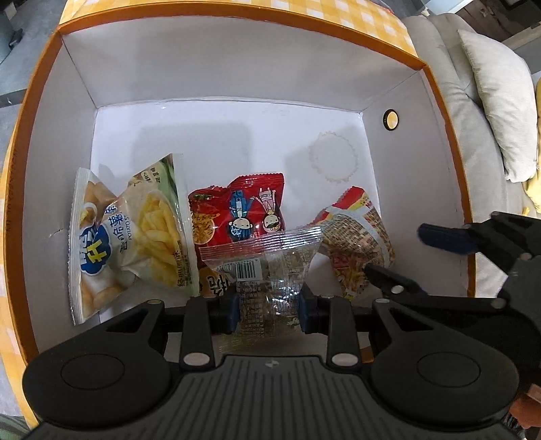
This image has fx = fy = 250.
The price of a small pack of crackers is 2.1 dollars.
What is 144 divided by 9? 16
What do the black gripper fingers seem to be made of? They seem to be made of plastic.
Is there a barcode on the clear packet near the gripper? Yes, the clear packet has a barcode on it.
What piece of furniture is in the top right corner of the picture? A pale sofa
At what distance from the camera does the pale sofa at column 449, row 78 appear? 17.1 inches
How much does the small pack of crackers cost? 2.1 dollars
